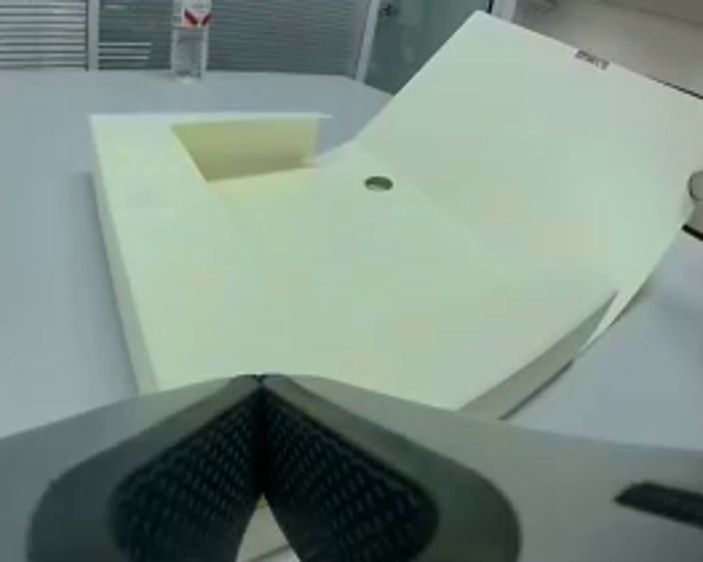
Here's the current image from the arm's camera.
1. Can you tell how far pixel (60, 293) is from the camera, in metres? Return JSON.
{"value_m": 0.191}
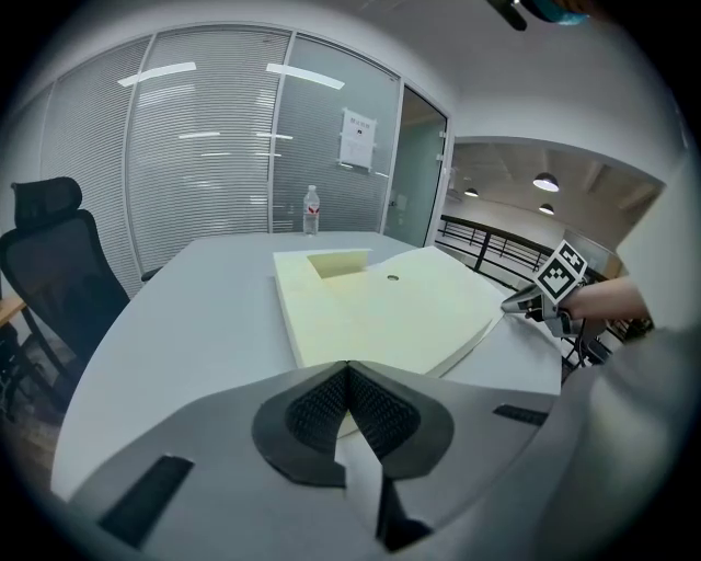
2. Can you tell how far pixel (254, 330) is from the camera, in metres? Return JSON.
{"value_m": 0.201}
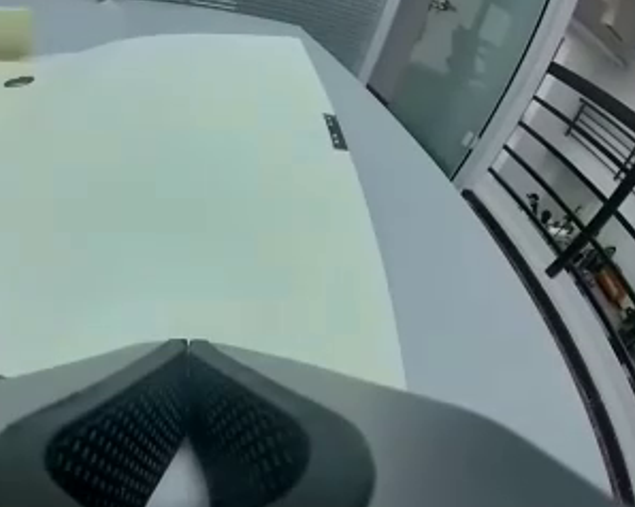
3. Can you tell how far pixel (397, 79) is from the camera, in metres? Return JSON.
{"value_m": 2.321}
